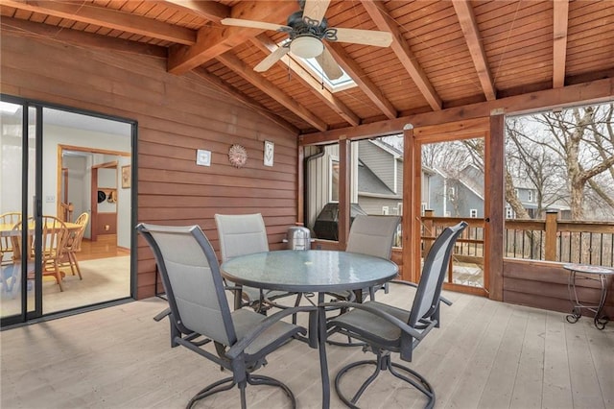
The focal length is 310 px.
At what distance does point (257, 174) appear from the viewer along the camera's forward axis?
5.00 m

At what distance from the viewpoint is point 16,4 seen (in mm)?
2438

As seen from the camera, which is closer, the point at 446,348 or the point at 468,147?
the point at 446,348

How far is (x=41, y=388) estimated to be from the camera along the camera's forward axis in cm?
194

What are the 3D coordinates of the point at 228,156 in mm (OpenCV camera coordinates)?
(-1142, -694, 4574)

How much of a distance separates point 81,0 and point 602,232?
219 inches

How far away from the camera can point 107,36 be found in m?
3.36

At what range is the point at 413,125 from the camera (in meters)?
4.43

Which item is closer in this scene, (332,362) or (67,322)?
(332,362)

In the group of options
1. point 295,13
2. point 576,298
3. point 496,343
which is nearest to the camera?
point 295,13

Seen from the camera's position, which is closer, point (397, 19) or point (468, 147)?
point (397, 19)

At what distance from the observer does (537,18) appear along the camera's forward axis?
2.73m

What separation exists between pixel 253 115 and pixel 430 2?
296 centimetres

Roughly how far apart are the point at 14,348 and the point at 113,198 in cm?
651

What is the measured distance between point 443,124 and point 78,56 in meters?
4.31

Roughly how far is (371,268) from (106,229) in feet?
26.8

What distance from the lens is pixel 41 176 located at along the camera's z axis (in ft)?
9.91

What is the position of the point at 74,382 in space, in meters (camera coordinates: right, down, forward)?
(-1.49, 1.14, 2.00)

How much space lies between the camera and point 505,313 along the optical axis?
3365 mm

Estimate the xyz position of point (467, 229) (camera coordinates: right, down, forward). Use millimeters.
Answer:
(2163, 342, 4215)

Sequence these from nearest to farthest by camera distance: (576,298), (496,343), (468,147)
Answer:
(496,343) → (576,298) → (468,147)

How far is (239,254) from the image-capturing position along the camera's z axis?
280cm

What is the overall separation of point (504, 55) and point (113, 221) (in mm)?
8824
